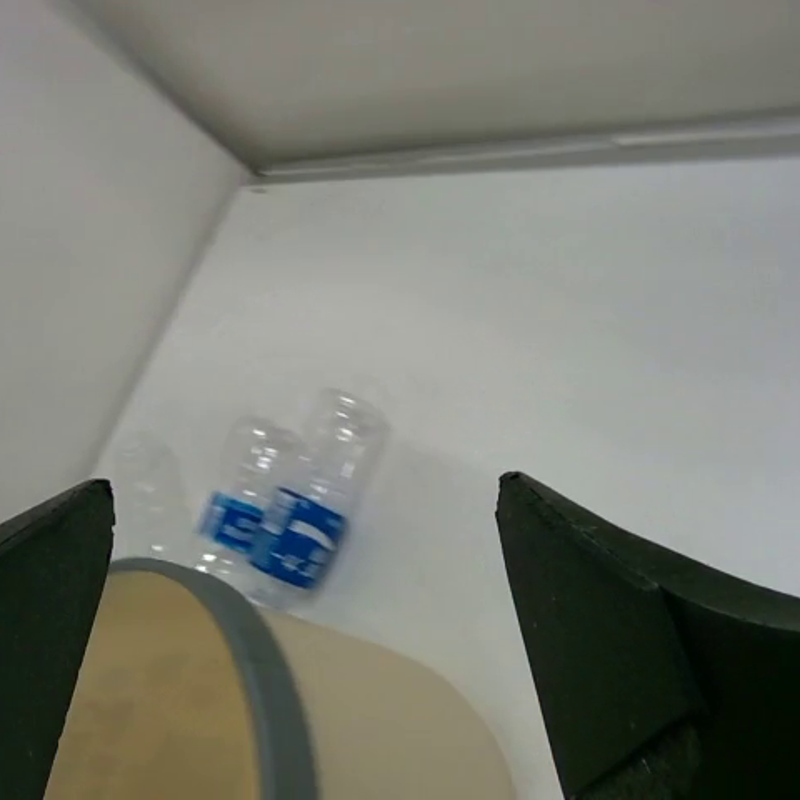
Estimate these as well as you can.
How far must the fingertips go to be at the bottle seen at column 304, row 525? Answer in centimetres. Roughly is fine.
Looks like 39 cm.
